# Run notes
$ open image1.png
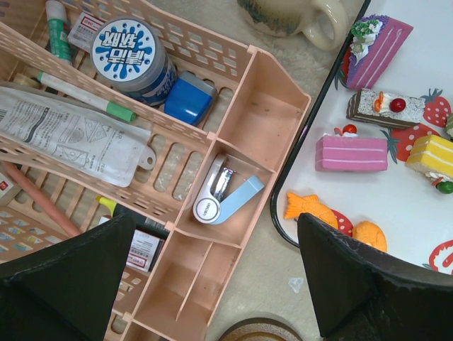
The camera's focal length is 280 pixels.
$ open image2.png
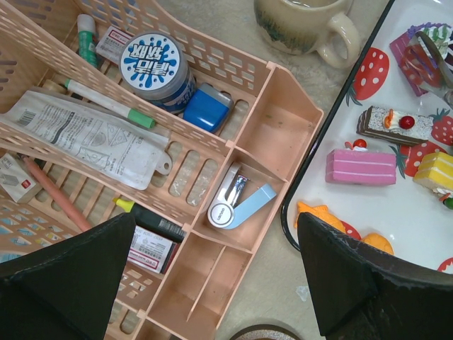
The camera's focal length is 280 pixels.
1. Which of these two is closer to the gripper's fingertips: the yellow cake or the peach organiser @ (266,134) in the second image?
the peach organiser
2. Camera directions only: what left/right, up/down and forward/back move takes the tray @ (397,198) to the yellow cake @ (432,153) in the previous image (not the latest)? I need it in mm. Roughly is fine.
right 20 millimeters, then up 48 millimeters, then back 25 millimeters
